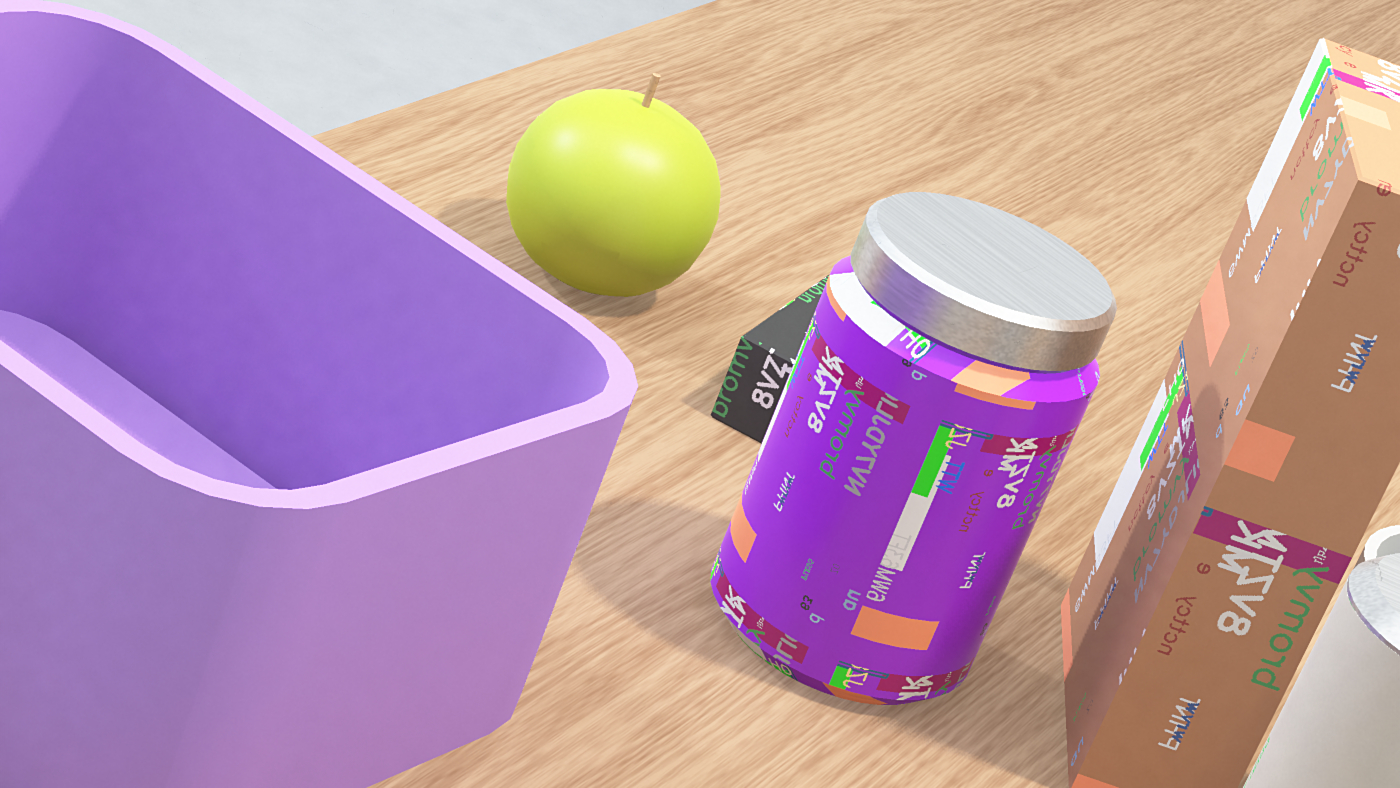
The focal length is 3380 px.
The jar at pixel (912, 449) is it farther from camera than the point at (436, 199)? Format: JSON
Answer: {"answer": false}
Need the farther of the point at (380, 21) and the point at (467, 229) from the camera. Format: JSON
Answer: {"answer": "point at (380, 21)"}
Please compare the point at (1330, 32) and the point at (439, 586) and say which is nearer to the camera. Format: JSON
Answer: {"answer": "point at (439, 586)"}
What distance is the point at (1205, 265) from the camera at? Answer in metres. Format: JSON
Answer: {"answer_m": 1.199}
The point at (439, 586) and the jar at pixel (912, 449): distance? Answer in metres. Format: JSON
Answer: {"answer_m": 0.142}
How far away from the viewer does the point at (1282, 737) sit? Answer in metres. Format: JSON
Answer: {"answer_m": 0.696}
